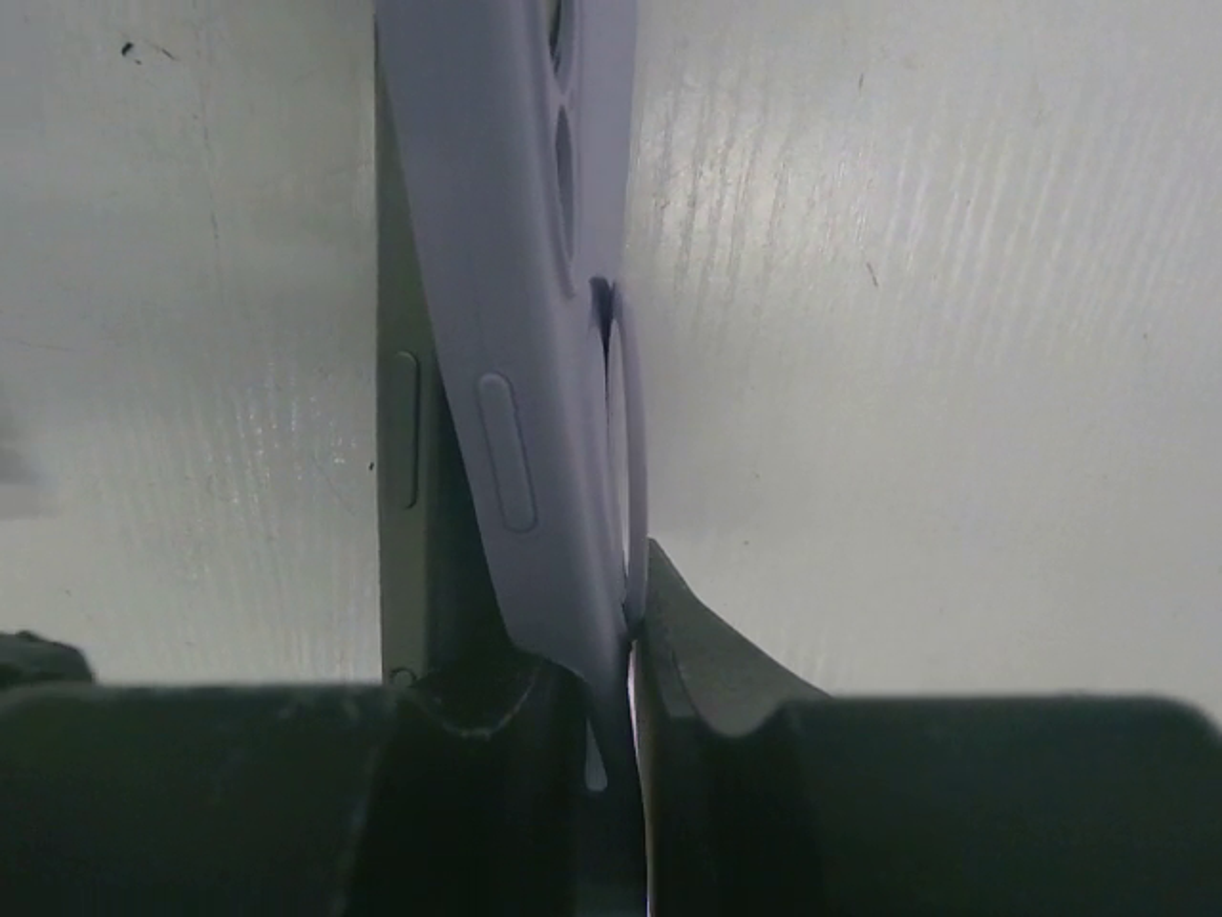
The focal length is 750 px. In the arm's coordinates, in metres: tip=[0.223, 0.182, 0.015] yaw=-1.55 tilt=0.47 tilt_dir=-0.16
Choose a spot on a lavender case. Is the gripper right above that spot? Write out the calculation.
Lavender case: at (545, 287)
Where the gripper would land: (606, 556)
Gap right in the picture ≈ -0.010 m
Gap up in the picture ≈ 0.064 m
Picture right, in the arm's axes = (cos(yaw), sin(yaw)) = (cos(-1.55), sin(-1.55)) = (0.021, -1.000)
Picture up, in the arm's axes = (-sin(yaw), cos(yaw)) = (1.000, 0.021)
Move = gap right × picture right + gap up × picture up = -0.010 × (0.021, -1.000) + 0.064 × (1.000, 0.021) = (0.064, 0.011) m
Goal = tip + move = (0.223, 0.182) + (0.064, 0.011) = (0.287, 0.193) m
Distance to move = √(0.064² + 0.011²) = 0.065 m
Lined up (within 0.02 m)? 0.065 ≥ 0.02, so no
